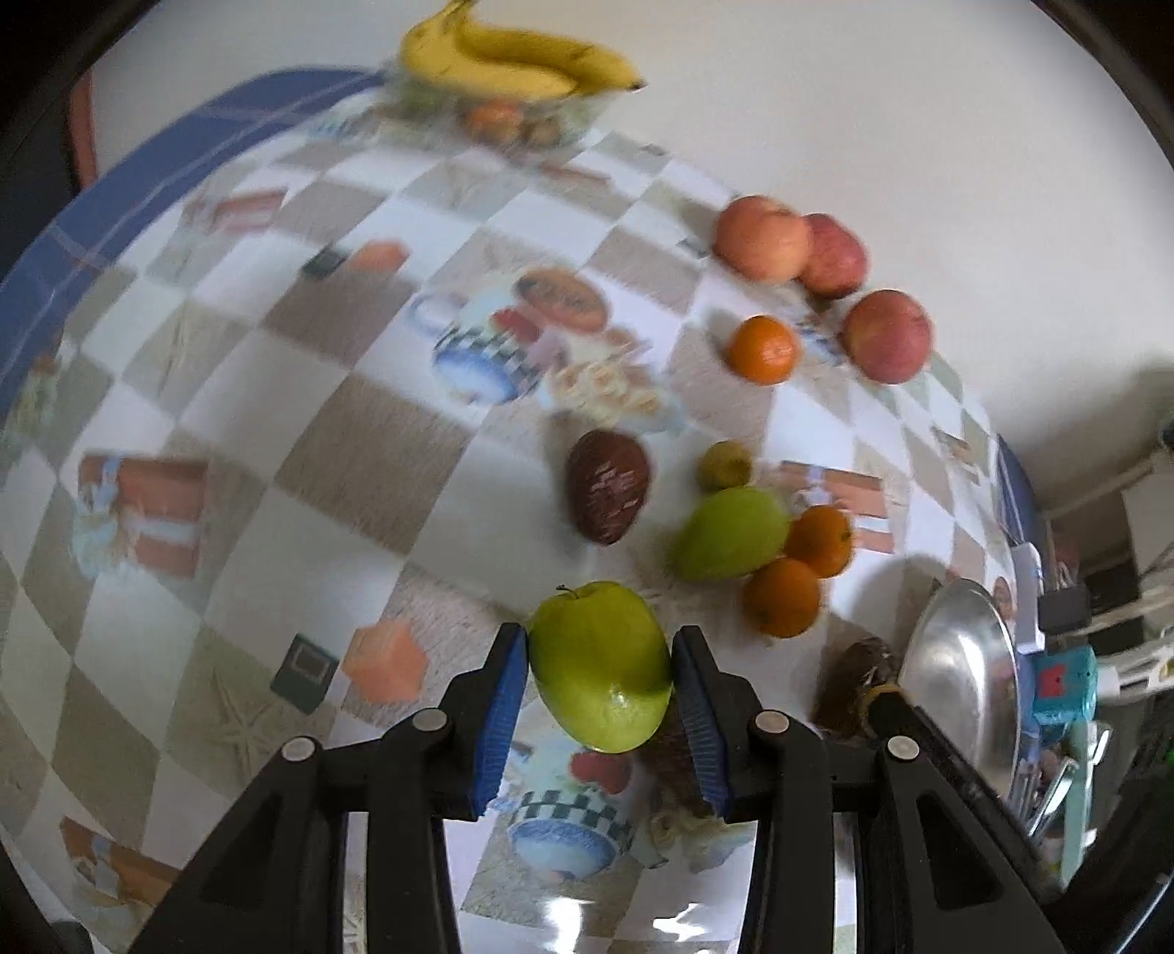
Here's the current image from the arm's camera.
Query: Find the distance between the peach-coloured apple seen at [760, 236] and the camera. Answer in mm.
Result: Roughly 253 millimeters.
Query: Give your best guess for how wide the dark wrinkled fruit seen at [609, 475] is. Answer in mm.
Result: Roughly 32 millimeters.
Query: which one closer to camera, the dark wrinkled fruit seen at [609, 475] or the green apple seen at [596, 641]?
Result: The green apple.
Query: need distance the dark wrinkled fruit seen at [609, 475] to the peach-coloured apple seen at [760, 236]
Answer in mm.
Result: Roughly 224 millimeters.
